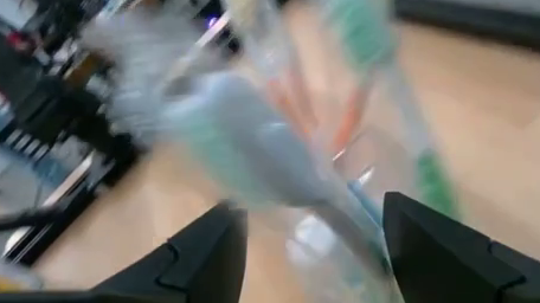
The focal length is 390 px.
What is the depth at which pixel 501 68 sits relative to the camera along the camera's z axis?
255mm

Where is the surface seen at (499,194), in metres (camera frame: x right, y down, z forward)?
(0.128, 0.024, 0.209)

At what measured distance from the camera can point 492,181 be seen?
21.6 centimetres

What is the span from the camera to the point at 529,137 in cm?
21.5

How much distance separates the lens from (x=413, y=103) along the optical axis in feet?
0.949

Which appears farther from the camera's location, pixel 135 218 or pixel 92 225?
pixel 92 225

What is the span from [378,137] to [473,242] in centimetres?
22.5

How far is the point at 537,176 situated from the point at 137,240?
0.394 meters

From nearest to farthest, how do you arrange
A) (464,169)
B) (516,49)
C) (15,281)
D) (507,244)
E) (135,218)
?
(507,244)
(464,169)
(516,49)
(135,218)
(15,281)

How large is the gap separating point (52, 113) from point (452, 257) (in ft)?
1.836

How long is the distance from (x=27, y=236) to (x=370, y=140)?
1.977 feet

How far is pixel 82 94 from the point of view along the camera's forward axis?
0.554 metres

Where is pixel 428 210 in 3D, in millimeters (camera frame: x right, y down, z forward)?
(38, 14, 91)

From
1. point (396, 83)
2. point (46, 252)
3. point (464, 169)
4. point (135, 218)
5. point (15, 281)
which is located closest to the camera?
point (464, 169)

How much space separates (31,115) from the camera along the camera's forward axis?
0.517 m

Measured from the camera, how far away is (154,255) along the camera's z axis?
0.069 meters

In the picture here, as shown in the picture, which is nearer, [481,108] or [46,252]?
[481,108]

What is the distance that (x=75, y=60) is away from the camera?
1.729m

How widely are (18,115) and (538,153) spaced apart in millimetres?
578

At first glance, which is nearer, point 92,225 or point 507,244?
point 507,244

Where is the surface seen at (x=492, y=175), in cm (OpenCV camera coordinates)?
(12.9, 1.4, 21.7)

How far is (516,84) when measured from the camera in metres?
0.240

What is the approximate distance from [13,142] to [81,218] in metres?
1.560
